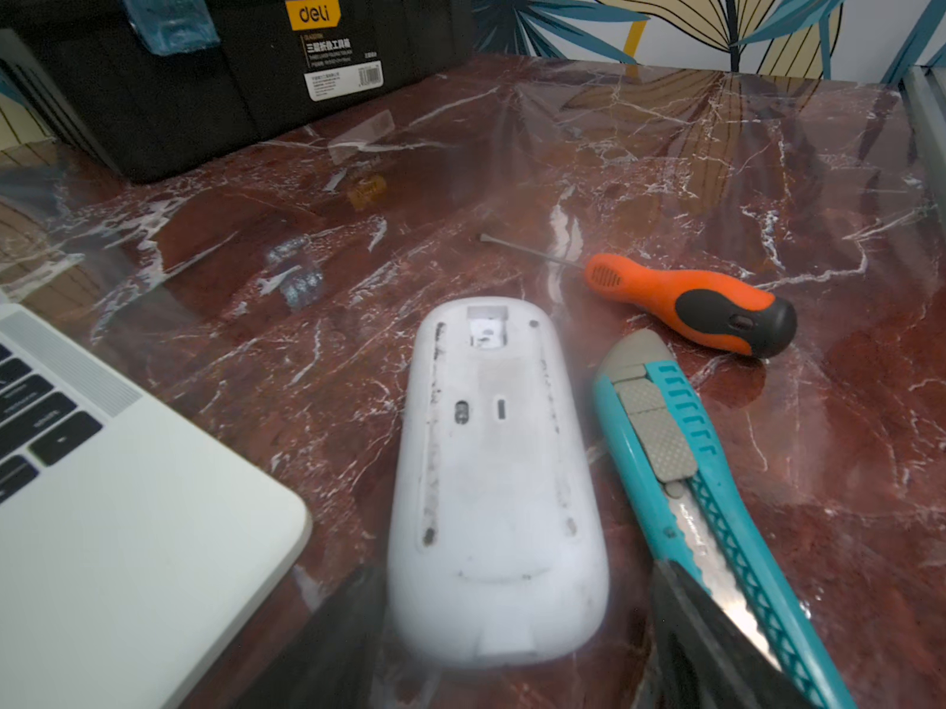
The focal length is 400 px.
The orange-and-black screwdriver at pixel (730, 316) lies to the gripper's right.
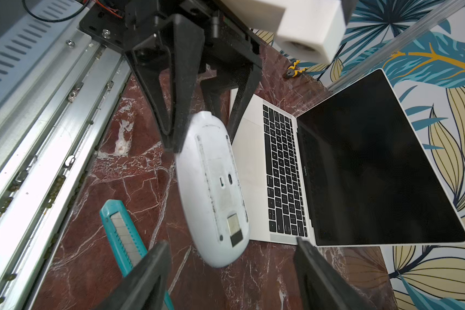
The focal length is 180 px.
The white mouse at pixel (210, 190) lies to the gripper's left.
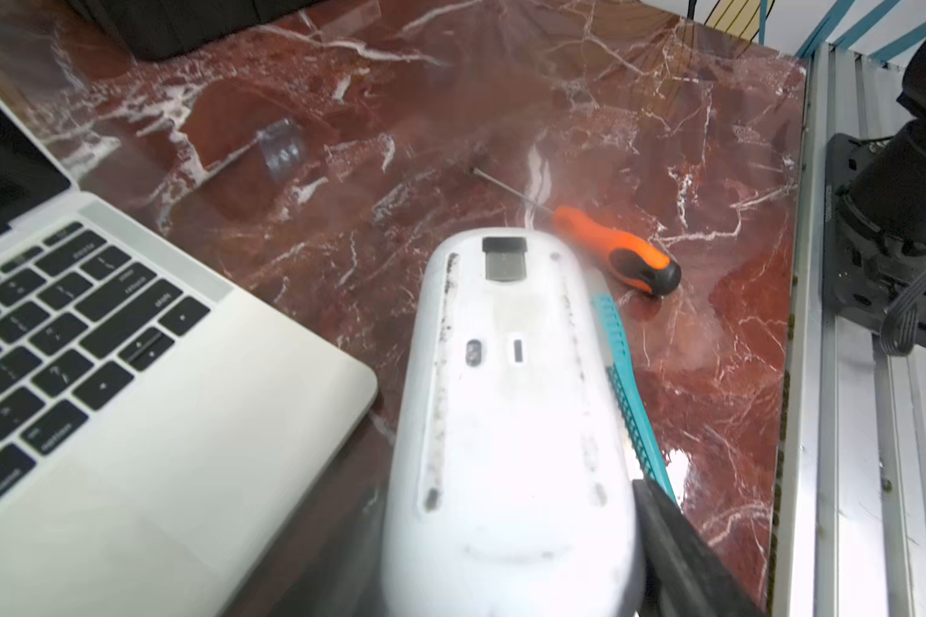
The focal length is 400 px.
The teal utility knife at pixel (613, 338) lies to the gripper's right.
